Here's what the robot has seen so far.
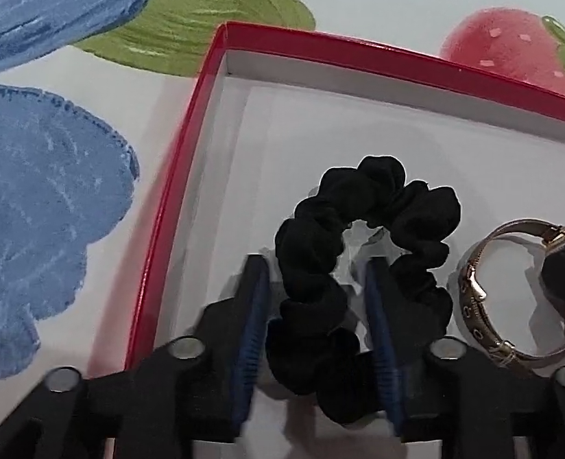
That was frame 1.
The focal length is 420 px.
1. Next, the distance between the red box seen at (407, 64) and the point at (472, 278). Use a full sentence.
The vector from the red box seen at (407, 64) to the point at (472, 278) has a length of 86 mm.
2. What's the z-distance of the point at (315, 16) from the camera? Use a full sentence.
The distance between the camera and the point at (315, 16) comes out to 174 mm.
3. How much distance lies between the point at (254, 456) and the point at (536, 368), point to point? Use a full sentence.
Between the point at (254, 456) and the point at (536, 368), the distance is 104 mm.
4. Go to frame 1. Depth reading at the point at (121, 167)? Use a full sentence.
Relative to the camera, the point at (121, 167) sits at a depth of 133 mm.
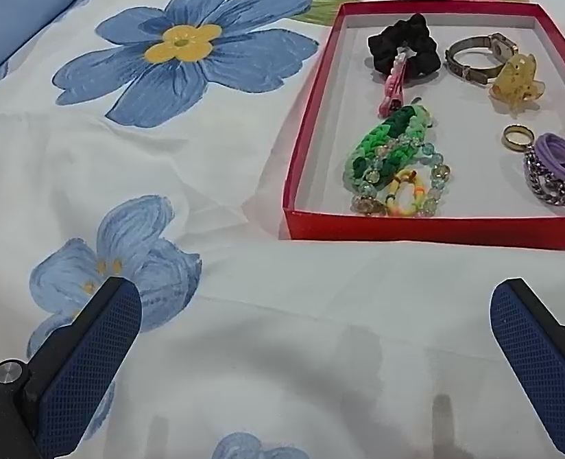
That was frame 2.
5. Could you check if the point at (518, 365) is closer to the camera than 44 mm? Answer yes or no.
no
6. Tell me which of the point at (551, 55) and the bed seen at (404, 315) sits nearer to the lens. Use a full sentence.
Comparing how far the point at (551, 55) and the bed seen at (404, 315) are from the camera, the nearer is the bed seen at (404, 315).
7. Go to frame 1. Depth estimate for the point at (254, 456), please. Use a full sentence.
Looking through the camera, the point at (254, 456) is about 116 mm away.
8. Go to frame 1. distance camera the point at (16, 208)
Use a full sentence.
Looking through the camera, the point at (16, 208) is about 120 mm away.
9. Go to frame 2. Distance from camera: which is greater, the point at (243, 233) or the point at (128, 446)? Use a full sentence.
Depth comparison of the point at (243, 233) and the point at (128, 446): the farther is the point at (243, 233).
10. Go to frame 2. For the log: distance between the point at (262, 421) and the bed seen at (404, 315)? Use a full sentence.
The distance from the point at (262, 421) to the bed seen at (404, 315) is 69 mm.
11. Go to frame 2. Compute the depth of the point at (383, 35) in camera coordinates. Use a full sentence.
Measured from the camera, the point at (383, 35) is 346 mm away.
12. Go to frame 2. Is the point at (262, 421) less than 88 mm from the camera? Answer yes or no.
no
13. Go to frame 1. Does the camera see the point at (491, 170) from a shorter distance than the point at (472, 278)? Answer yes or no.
no
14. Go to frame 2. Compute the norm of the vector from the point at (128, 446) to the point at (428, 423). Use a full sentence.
The 3D distance between the point at (128, 446) and the point at (428, 423) comes to 119 mm.
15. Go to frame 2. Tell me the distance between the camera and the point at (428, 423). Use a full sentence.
Measured from the camera, the point at (428, 423) is 138 mm away.
